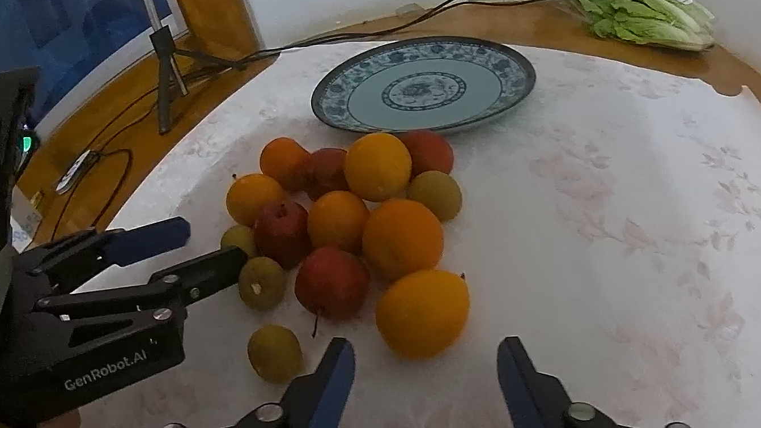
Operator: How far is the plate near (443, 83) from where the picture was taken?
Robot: The camera is 26.0 centimetres from the plate near (443, 83).
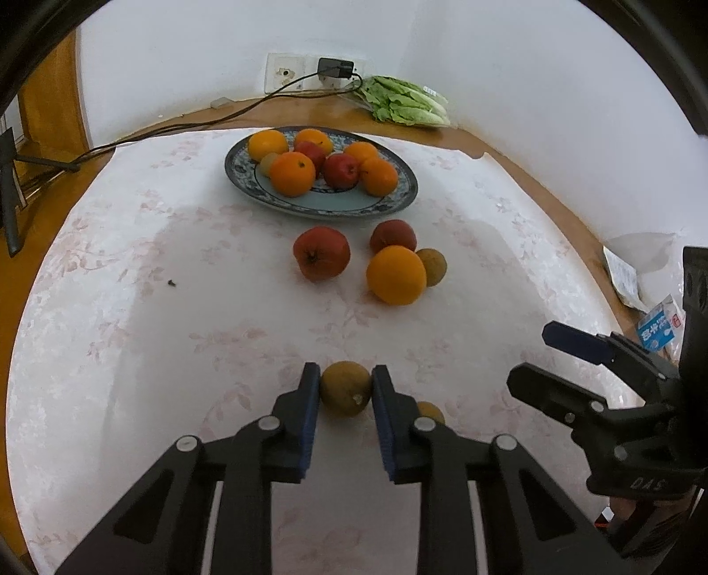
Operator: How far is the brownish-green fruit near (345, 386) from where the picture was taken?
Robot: The camera is 10.8 centimetres from the brownish-green fruit near (345, 386).
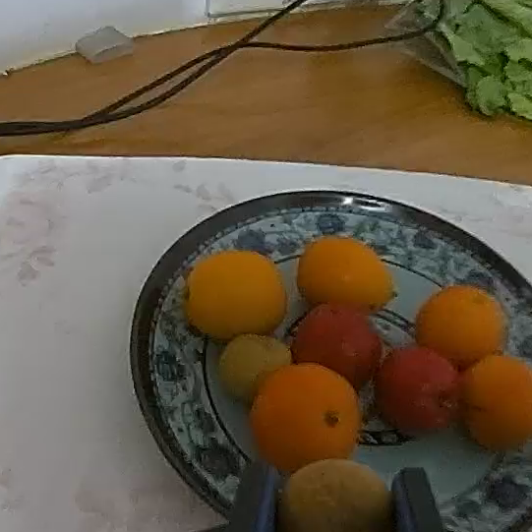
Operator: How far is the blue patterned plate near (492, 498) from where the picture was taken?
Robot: The camera is 20.1 centimetres from the blue patterned plate near (492, 498).
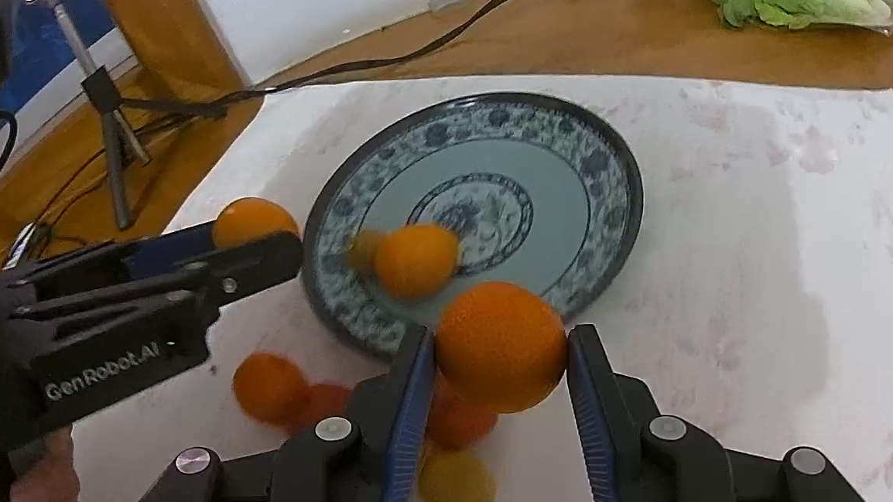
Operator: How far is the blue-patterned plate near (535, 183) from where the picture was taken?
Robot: The camera is 24.9 centimetres from the blue-patterned plate near (535, 183).
